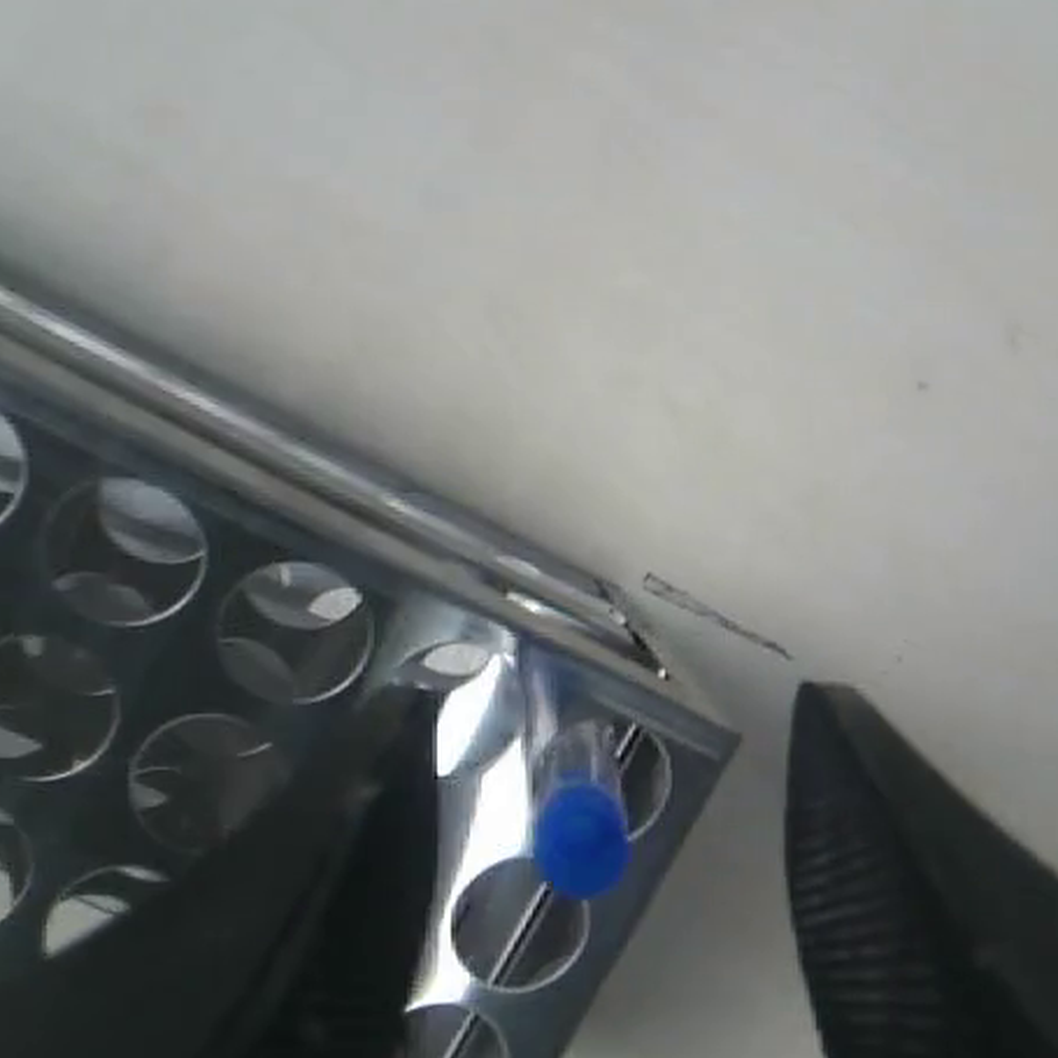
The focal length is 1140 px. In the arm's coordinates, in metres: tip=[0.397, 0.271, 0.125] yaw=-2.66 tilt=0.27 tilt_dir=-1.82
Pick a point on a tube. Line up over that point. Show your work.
Tube: pixel (575, 817)
Spot straight below the gripper: (545, 602)
Gap right in the image: about 0.000 m
Gap up in the image: about -0.018 m
Image right, in the arm's axes = (cos(yaw), sin(yaw)) = (cos(-2.66), sin(-2.66)) = (-0.886, -0.463)
Image up, in the arm's axes = (-sin(yaw), cos(yaw)) = (0.463, -0.886)
Move = gap right * image right + gap up * image up = 0.000 * (-0.886, -0.463) + (-0.018) * (0.463, -0.886) = (-0.008, 0.016) m
Target = tip + move = (0.397, 0.271) + (-0.008, 0.016) = (0.389, 0.287) m
Length of the move = sqrt((-0.008)^2 + 0.016^2) = 0.018 m
Lined up already (within 0.02 m)? 0.018 < 0.02, so yes
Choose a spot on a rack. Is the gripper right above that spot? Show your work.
Rack: pixel (166, 626)
Spot straight below the gripper: (545, 602)
Gap right in the image: about -0.055 m
Gap up in the image: about 0.000 m
Image right, in the arm's axes = (cos(yaw), sin(yaw)) = (cos(-2.66), sin(-2.66)) = (-0.886, -0.463)
Image up, in the arm's axes = (-sin(yaw), cos(yaw)) = (0.463, -0.886)
Move = gap right * image right + gap up * image up = -0.055 * (-0.886, -0.463) + 0.000 * (0.463, -0.886) = (0.049, 0.025) m
Target = tip + move = (0.397, 0.271) + (0.049, 0.025) = (0.446, 0.296) m
Length of the move = sqrt(0.049^2 + 0.025^2) = 0.055 m
Lined up (within 0.02 m)? 0.055 >= 0.02, so no
